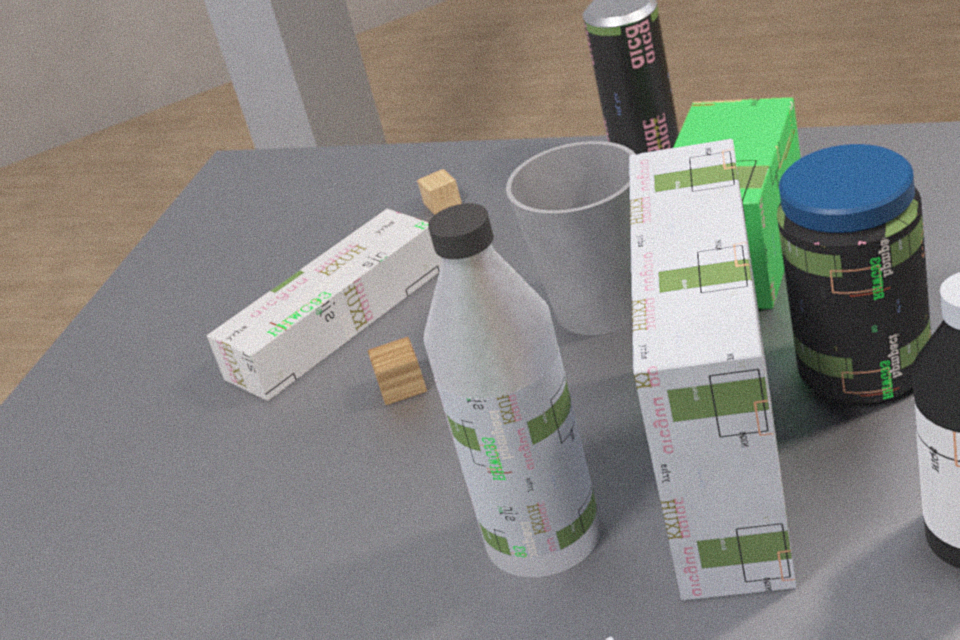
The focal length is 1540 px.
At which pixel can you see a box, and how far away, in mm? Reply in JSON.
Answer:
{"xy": [705, 374], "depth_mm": 711}

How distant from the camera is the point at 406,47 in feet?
11.906

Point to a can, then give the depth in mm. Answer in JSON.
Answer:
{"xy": [632, 74], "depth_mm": 1096}

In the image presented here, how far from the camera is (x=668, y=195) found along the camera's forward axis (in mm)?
834

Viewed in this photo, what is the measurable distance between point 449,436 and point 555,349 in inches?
7.49

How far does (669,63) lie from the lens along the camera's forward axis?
3256 mm

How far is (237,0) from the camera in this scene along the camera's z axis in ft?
6.782

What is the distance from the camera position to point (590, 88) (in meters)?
3.243

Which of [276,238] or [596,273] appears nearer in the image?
[596,273]

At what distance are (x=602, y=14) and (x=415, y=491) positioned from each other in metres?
0.380

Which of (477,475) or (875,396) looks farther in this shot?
(875,396)

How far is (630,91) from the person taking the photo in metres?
1.104

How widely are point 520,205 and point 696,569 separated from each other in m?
0.277

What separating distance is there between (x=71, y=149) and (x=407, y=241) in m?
2.680

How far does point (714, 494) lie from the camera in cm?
75.3

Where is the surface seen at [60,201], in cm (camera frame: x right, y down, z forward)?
(-91.7, -25.9, 336.9)

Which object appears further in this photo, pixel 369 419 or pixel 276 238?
pixel 276 238

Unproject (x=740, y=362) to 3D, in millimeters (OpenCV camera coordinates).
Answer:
(119, 19, 706)

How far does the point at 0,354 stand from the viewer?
2.892 m
